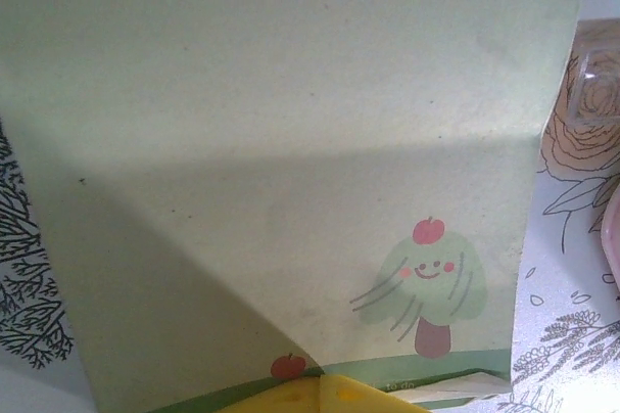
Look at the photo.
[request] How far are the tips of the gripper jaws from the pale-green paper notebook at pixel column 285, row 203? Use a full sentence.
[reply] The separation between the fingertips and the pale-green paper notebook at pixel column 285, row 203 measures 45 mm.
